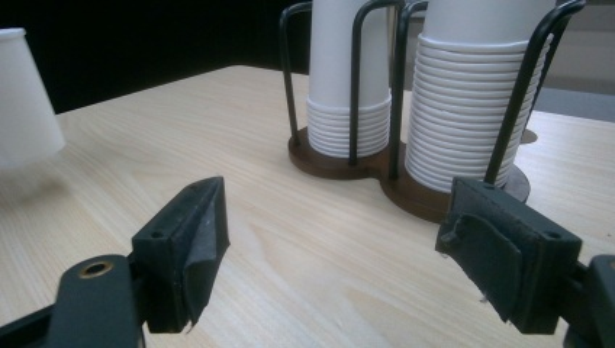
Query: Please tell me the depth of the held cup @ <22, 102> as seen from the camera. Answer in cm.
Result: approximately 23.0 cm
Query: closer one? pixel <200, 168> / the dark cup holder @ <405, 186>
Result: the dark cup holder @ <405, 186>
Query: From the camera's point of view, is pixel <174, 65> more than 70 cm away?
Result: yes
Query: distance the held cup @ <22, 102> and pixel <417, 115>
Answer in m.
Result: approximately 0.285 m
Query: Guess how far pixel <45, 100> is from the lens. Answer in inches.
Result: approximately 9.7 in
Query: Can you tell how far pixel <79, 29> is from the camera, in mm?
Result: approximately 747 mm
